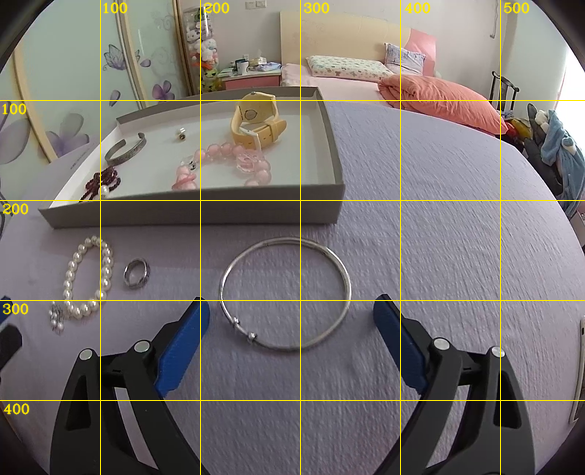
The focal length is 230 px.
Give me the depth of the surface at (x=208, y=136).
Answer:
roughly 8.9in
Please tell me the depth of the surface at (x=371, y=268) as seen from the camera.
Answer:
roughly 5.2in
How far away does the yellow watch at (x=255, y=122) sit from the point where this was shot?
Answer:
roughly 9.4in
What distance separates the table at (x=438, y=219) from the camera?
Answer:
roughly 6.1in
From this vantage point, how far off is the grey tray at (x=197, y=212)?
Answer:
roughly 5.4in
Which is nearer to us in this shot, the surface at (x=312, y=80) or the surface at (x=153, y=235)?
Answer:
the surface at (x=153, y=235)
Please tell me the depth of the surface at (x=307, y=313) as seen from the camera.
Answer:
roughly 4.6in
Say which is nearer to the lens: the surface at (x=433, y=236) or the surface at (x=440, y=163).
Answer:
the surface at (x=433, y=236)
